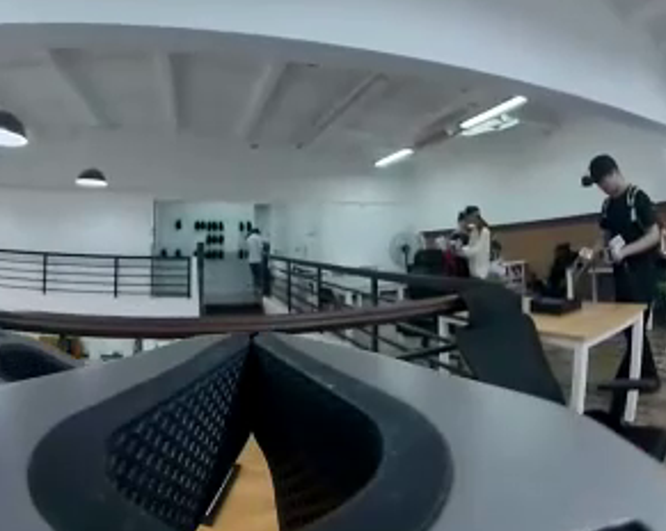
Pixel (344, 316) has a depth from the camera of 150 centimetres.
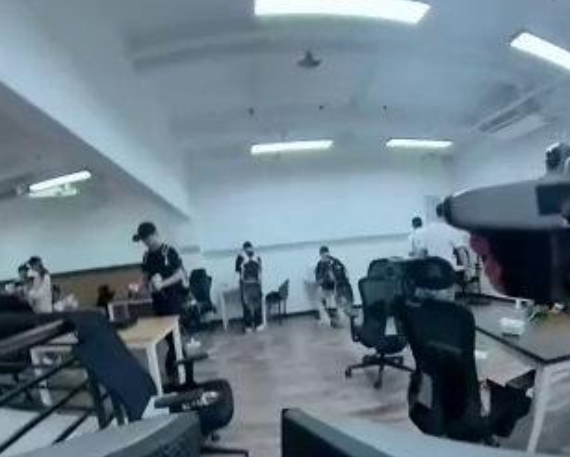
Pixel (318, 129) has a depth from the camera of 512 centimetres.
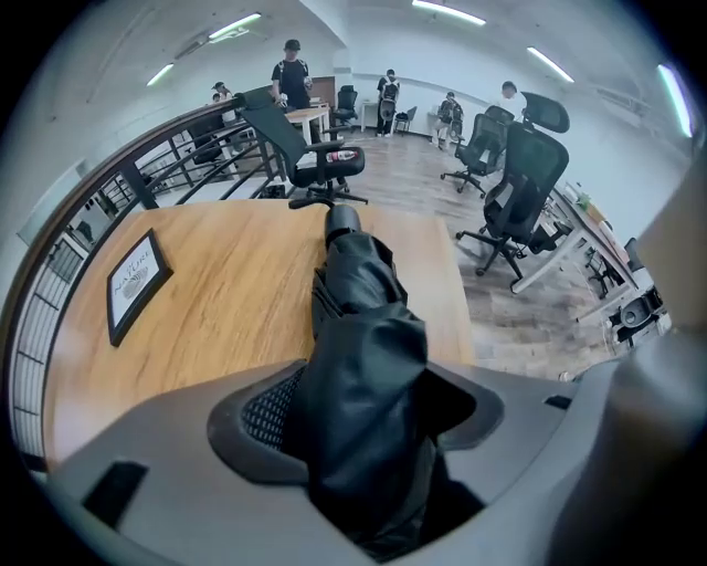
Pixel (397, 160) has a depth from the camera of 223 centimetres.
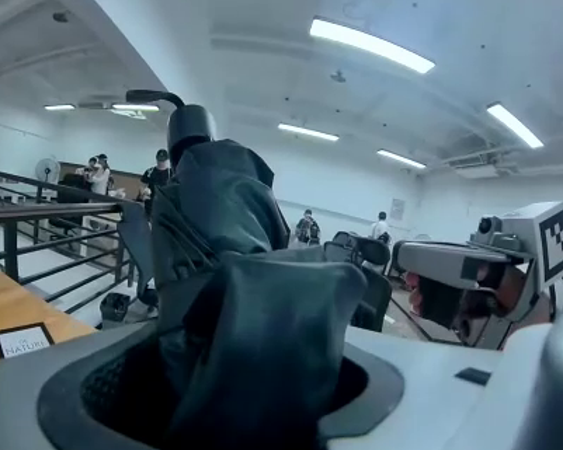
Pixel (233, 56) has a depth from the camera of 282 centimetres.
